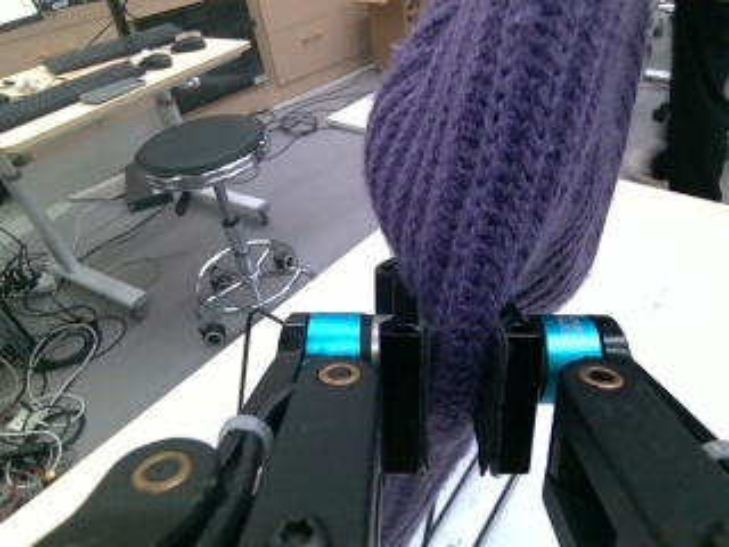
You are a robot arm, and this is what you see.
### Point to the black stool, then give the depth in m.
column 194, row 147, 1.17 metres

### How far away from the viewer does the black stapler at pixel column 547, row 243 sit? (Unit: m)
I can't see the black stapler here.

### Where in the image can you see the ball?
This photo doesn't show any ball.

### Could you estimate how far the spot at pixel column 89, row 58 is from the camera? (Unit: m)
Roughly 1.59 metres from the viewpoint.

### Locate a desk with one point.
column 42, row 126

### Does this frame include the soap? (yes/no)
No

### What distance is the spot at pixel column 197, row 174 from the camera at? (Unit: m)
That's 1.09 metres.

